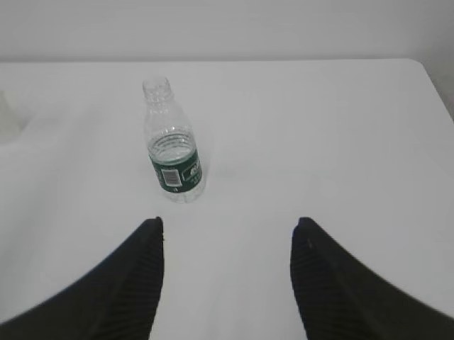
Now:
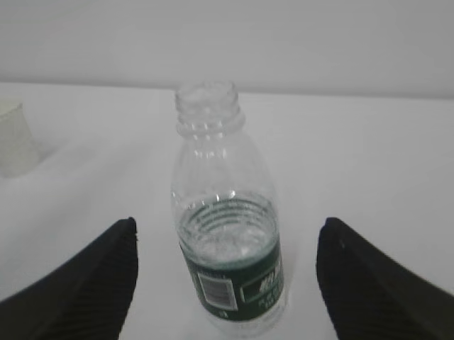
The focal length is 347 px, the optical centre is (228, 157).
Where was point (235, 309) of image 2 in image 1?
[181, 185]
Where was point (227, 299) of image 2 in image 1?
[176, 180]
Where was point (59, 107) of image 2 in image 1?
[14, 86]
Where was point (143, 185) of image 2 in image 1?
[108, 138]
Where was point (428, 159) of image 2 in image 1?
[279, 105]
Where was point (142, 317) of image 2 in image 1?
[131, 203]
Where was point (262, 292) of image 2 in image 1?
[191, 175]
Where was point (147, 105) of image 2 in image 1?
[91, 79]
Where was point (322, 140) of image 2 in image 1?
[221, 98]
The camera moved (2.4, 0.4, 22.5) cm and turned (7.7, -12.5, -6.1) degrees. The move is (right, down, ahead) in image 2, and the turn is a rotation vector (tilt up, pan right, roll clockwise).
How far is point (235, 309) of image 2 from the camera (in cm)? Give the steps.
Same point in image 1: (181, 185)
Lens distortion: small
Corrected for the turn = (181, 185) rotated by (-7.7, 12.5, 6.1) degrees = (252, 231)
Parallax in y = 231 - 309 = -78 px
Pixels from centre = 231 - 157 = 74 px
Depth = (focal length * move down - pixels from centre * move ahead) / parallax = (347 * 0.4 - 74 * 22.5) / (-78) = (138.8 - 1665) / (-78) = -1526.2 / (-78) = 19.6 cm
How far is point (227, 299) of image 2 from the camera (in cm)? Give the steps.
Same point in image 1: (176, 180)
Lens distortion: small
Corrected for the turn = (176, 180) rotated by (-7.7, 12.5, 6.1) degrees = (247, 225)
Parallax in y = 225 - 299 = -74 px
Pixels from centre = 225 - 157 = 68 px
Depth = (focal length * move down - pixels from centre * move ahead) / parallax = (347 * 0.4 - 68 * 22.5) / (-74) = (138.8 - 1530) / (-74) = -1391.2 / (-74) = 18.8 cm
